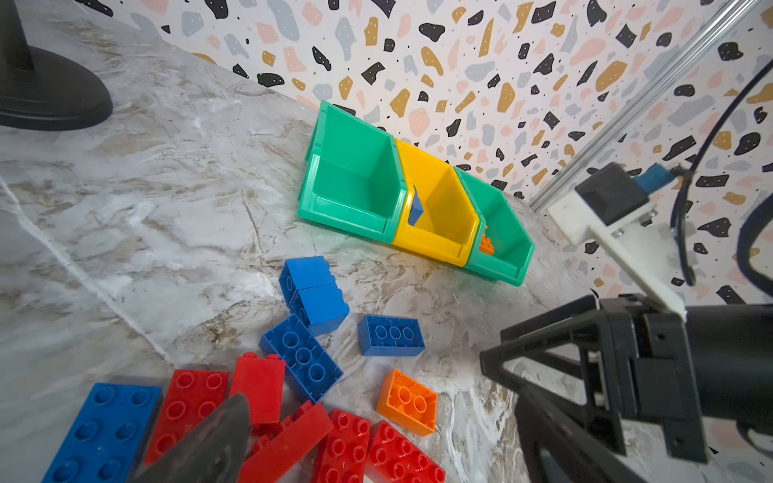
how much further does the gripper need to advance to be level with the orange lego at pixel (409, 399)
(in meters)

~0.089m

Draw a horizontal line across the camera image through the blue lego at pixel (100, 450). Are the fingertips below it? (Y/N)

N

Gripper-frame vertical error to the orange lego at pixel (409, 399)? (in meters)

down by 0.120m

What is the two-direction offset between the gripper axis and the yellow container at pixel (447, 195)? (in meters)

right by 0.111m, down by 0.040m

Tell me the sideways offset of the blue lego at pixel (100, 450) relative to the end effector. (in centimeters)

left by 14.3cm

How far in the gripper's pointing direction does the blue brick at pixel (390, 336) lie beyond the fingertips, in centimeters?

~13.6cm

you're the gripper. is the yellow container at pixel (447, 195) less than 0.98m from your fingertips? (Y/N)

Y

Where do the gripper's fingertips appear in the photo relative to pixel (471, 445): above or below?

above

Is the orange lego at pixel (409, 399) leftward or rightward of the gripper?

right

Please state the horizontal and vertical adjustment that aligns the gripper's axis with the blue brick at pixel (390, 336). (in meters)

right by 0.008m, down by 0.098m

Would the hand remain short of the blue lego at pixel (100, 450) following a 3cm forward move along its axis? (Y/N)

N

